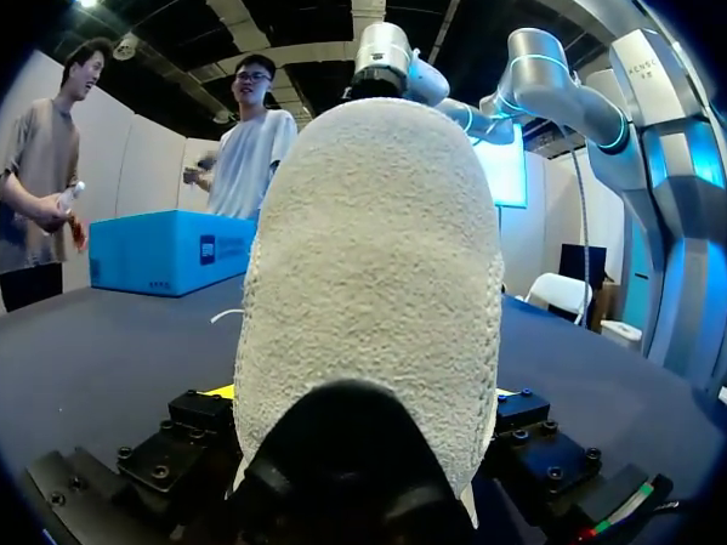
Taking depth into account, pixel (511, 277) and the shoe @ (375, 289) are 247 cm apart.
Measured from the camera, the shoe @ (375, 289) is 5 cm away.
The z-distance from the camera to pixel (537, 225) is 204 cm.
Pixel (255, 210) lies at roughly 94 cm from the camera.
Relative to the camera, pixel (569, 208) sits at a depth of 205 cm.
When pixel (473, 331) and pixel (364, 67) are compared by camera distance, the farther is pixel (364, 67).
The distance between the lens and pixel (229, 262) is 53 cm.
